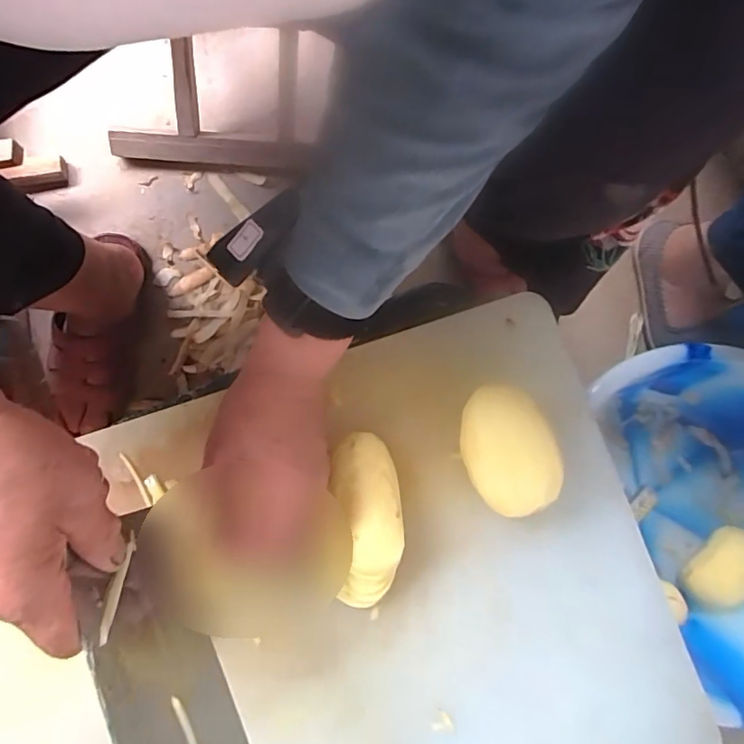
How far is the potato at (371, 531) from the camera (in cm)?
35.9
